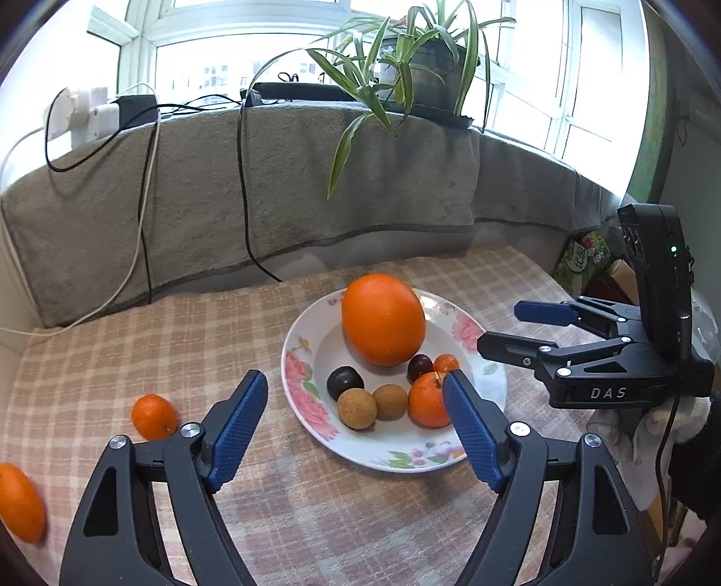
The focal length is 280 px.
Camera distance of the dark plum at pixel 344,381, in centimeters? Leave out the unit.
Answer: 19.4
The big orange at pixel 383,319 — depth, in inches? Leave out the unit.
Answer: 7.9
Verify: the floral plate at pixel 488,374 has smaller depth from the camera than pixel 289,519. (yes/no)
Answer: No
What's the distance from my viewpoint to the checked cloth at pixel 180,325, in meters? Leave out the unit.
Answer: 0.241
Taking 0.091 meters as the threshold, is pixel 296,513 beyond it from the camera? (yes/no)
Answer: Yes
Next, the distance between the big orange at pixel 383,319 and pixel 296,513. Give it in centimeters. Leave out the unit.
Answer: 15.0
